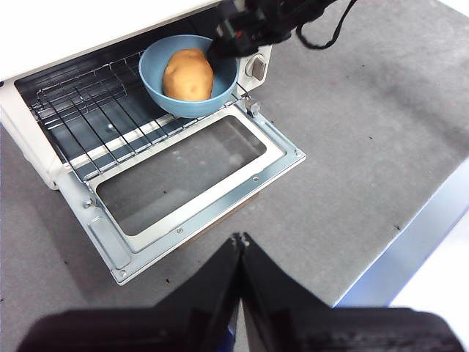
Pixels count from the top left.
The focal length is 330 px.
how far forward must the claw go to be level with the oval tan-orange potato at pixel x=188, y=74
31.5 cm
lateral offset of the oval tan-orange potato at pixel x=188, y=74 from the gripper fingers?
left by 6.3 cm
